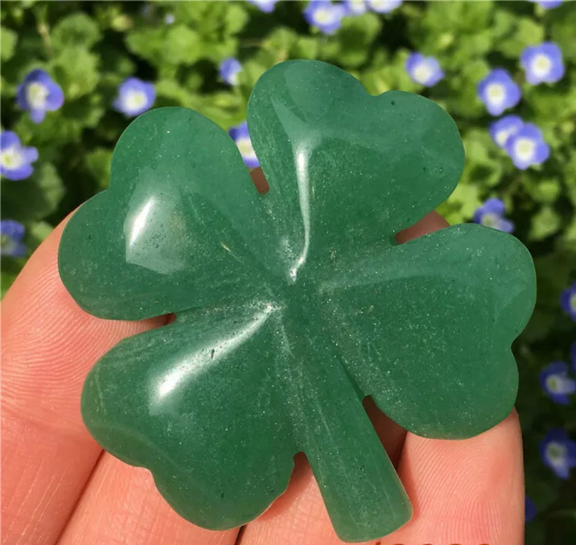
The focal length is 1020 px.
**Question:** Camera-to-clover stem at 350,459 range in cm?
**Answer:** 12.1cm

**Question:** How far is the polished green stone at 293,299 from where the picture was taken in cm?
**Answer:** 12.1cm

**Question:** Estimate the true distance between the blue flower at 39,95 and the clover stem at 350,459. Report lengths in cm.
**Answer:** 8.4cm

**Question:** distance between the polished green stone at 293,299 and the spot at pixel 239,232 in cm?
**Answer:** 1.0cm

